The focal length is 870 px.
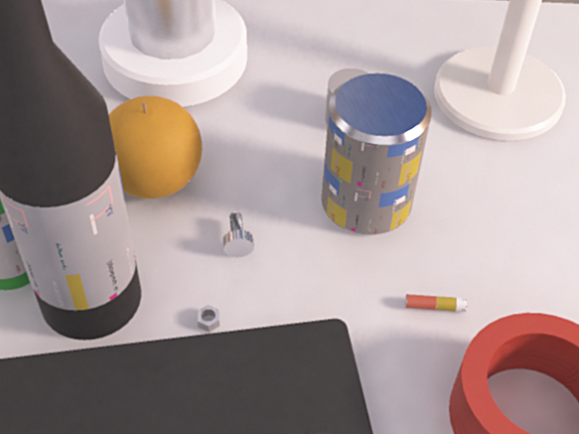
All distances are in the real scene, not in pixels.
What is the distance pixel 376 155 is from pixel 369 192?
0.130ft

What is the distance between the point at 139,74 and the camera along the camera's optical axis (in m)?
0.75

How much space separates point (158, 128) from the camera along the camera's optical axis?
658mm

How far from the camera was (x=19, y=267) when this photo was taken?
2.080 feet

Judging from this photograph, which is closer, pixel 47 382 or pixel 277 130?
pixel 47 382

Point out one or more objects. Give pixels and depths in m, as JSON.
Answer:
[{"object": "bolt", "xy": [237, 237], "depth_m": 0.657}, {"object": "can", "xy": [373, 152], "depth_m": 0.615}, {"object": "nut", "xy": [209, 312], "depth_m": 0.637}]

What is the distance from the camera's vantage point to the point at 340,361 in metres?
0.60

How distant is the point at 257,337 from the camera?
61.5 centimetres

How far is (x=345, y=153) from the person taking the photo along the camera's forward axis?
0.63 meters

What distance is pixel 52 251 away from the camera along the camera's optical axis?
541mm

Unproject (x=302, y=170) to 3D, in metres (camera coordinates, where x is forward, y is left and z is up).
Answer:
(0.735, -0.011, 0.039)

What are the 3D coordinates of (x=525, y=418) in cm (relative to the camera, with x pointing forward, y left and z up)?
(59.5, -16.0, -13.7)

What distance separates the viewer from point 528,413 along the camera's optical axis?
597mm

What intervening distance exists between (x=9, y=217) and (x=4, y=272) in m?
0.11

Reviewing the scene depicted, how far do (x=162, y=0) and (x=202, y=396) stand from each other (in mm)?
333

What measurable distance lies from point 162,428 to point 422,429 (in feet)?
0.57
